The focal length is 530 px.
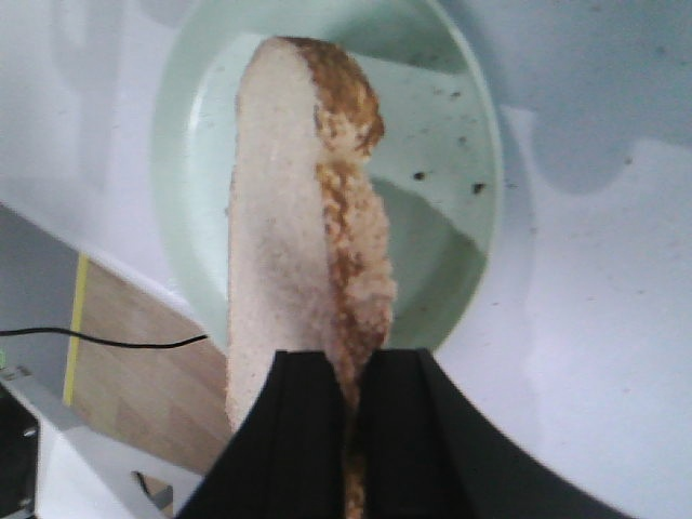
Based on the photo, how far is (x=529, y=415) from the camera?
0.658ft

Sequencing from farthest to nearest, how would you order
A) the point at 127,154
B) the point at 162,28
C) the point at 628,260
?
the point at 127,154
the point at 162,28
the point at 628,260

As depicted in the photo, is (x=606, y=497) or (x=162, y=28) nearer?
(x=606, y=497)

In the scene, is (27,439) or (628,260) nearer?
(628,260)

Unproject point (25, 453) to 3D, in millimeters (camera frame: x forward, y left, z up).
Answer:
(403, 238, -155)

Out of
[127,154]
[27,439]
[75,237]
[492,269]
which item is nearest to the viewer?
[492,269]

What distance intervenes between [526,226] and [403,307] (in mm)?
59

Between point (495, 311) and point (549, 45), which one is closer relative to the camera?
point (549, 45)

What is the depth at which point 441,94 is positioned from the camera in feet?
0.66

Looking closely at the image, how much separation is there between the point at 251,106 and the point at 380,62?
8.4 cm

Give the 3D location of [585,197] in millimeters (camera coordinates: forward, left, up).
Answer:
(179, -81, 17)

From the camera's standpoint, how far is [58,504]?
1.357 ft

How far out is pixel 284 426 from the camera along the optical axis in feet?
0.28

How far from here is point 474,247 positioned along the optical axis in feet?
0.65

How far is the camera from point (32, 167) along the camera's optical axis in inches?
15.48

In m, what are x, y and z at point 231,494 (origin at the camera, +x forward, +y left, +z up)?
(0.072, 0.015, -0.033)

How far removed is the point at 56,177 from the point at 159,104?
0.15 m

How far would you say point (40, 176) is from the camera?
389 millimetres

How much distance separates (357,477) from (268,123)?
0.09 m

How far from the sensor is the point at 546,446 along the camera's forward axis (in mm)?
198

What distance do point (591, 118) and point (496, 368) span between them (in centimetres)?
9.6

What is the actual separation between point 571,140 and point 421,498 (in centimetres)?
14.3

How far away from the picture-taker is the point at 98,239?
14.07 inches
